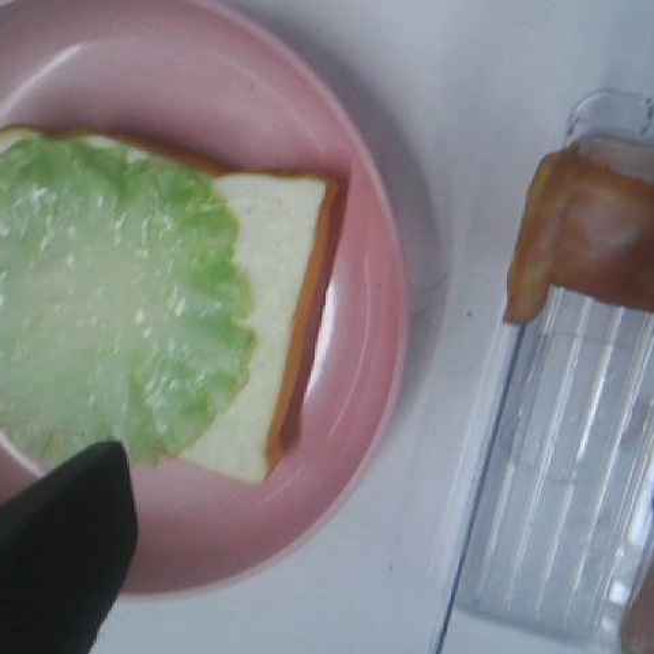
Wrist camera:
**Question:** Measure the gap from the fingertips to the plate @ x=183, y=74.
A: 9 centimeters B: 18 centimeters
**Answer:** B: 18 centimeters

